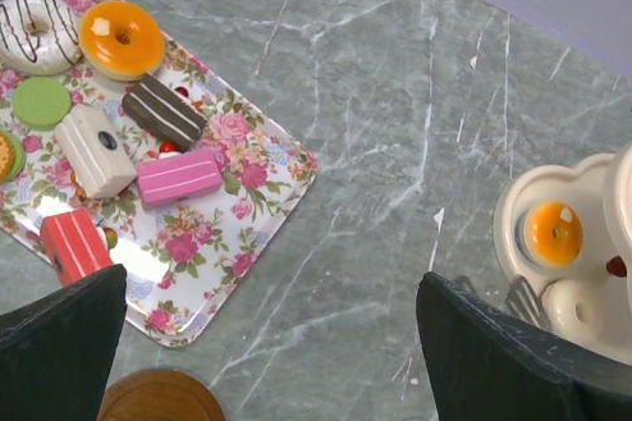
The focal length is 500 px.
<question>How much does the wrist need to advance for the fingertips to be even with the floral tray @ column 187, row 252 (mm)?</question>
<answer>165</answer>
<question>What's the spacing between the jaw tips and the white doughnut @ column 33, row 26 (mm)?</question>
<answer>363</answer>
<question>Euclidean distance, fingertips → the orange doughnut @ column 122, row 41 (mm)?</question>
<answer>350</answer>
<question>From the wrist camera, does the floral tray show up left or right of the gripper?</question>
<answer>left</answer>
